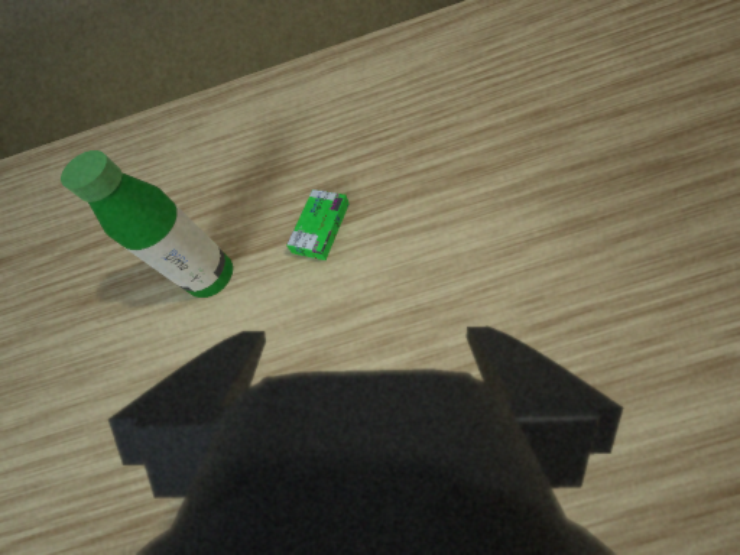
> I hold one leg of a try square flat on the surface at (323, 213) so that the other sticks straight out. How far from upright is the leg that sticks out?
0°
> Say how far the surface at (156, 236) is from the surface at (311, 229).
0.121m
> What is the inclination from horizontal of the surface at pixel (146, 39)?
90°
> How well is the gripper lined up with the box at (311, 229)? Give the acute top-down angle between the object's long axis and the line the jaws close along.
70°
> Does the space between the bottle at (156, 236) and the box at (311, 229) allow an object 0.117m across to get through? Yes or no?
no
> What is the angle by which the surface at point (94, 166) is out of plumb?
89°
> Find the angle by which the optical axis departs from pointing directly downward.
29°
